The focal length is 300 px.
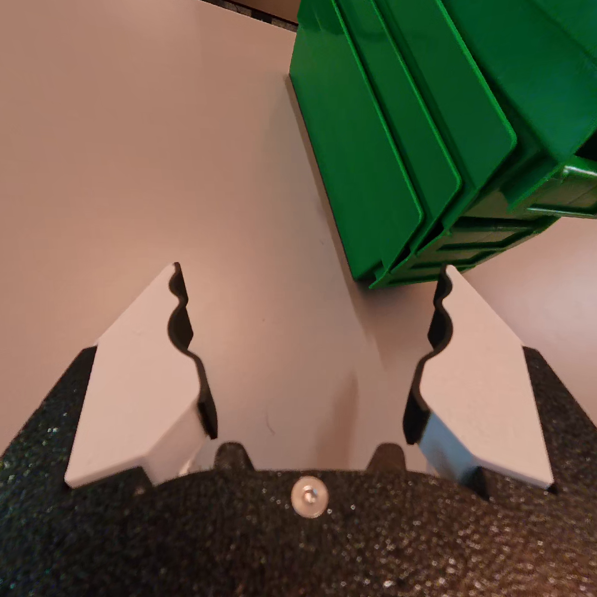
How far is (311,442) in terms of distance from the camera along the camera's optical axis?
20.6 centimetres

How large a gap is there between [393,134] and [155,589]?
21.3cm

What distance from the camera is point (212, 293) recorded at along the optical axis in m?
0.22

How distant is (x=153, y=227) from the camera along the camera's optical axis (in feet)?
0.73

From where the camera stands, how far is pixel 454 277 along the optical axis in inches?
4.47

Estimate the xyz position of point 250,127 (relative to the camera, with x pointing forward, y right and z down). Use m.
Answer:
(0.289, -0.045, -0.168)

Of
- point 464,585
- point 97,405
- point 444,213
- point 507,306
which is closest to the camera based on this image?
point 464,585

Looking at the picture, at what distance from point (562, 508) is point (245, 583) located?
5.4 centimetres

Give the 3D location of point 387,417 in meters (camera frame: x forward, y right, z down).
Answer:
(0.229, 0.069, 0.089)

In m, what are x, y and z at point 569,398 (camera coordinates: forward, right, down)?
(0.069, 0.064, 0.023)

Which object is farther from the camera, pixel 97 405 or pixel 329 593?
pixel 97 405

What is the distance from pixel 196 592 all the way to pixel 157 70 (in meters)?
0.36

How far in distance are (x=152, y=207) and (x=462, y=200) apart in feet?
0.68

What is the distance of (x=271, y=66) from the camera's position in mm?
333

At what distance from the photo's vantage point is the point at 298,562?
0.04 m

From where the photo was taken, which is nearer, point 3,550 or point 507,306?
point 3,550

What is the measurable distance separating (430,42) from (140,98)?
234 mm

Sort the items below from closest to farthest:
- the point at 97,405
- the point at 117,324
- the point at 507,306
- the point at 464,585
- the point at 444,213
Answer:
1. the point at 464,585
2. the point at 97,405
3. the point at 117,324
4. the point at 444,213
5. the point at 507,306

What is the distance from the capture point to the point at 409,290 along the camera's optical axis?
0.926 ft

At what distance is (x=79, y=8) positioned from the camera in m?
0.27

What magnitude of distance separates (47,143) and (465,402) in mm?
294

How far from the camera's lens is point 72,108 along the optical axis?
23.5 centimetres
